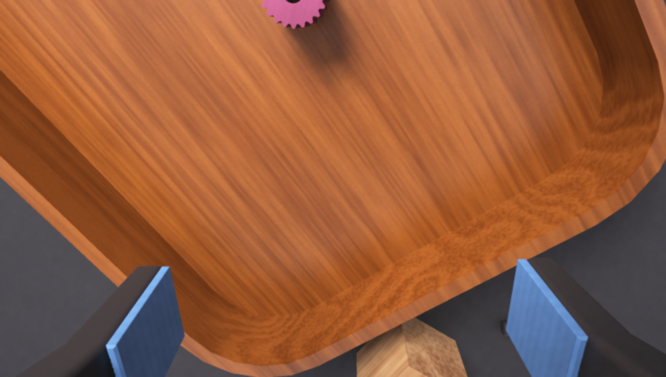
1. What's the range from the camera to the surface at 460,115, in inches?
6.5 inches
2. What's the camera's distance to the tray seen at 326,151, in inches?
6.8 inches
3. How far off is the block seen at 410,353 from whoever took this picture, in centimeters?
18.0 centimeters
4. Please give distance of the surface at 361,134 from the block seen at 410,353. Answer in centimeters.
10.0 centimeters
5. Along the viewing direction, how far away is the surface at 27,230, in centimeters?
19.6 centimeters
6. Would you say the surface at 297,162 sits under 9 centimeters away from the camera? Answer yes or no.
No
